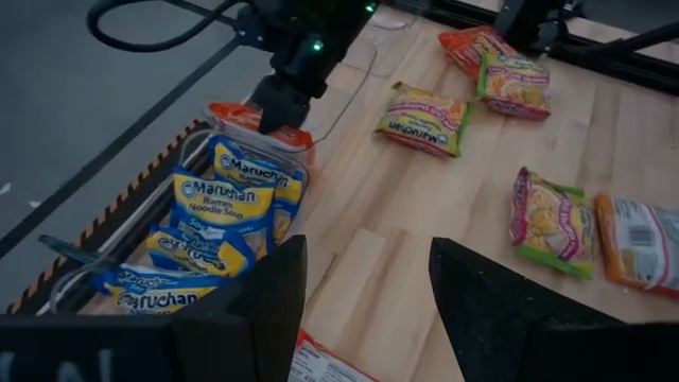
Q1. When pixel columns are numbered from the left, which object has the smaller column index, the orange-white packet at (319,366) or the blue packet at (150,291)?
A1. the blue packet

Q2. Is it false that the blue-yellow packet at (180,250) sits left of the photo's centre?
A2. no

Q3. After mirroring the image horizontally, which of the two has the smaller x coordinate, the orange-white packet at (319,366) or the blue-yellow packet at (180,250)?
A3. the orange-white packet

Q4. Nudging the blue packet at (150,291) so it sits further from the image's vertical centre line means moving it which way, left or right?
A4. left

